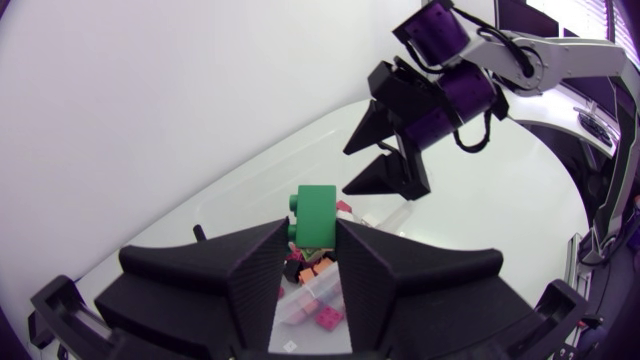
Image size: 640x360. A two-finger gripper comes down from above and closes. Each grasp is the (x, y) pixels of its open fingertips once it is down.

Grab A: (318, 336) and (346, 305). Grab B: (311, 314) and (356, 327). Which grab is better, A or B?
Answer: A

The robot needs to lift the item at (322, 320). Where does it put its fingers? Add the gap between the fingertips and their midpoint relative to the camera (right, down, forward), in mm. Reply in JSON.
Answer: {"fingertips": [[311, 336], [351, 305]], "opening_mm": 80, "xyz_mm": [33, 242, 285]}

